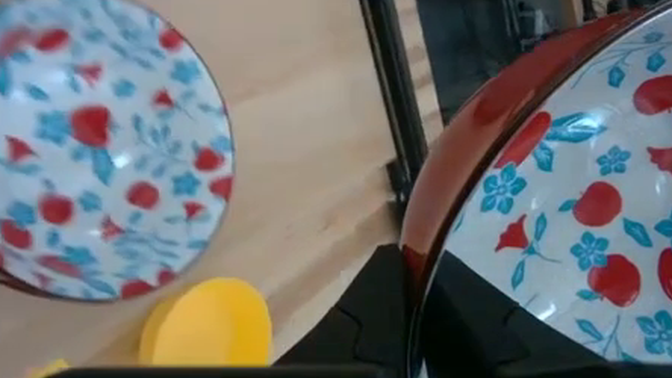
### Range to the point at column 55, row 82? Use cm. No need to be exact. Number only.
22

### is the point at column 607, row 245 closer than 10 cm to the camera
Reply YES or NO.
NO.

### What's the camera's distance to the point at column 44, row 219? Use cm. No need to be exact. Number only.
21

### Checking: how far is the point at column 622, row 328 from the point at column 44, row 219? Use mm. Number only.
222

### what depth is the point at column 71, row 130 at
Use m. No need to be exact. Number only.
0.23

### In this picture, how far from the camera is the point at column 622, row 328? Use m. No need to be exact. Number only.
0.14

